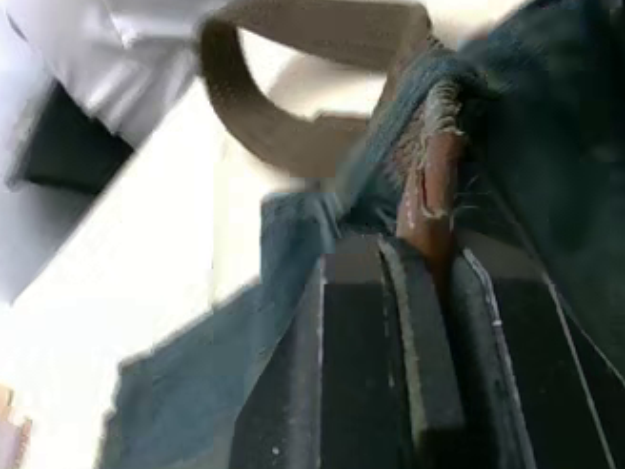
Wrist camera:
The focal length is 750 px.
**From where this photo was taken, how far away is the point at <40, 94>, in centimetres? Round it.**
97 centimetres

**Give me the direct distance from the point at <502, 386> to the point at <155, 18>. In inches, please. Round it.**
33 inches

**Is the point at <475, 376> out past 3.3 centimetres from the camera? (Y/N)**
Y

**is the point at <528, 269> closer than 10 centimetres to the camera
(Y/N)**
Y

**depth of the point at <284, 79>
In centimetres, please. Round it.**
45 centimetres

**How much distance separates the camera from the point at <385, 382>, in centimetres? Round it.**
6 centimetres

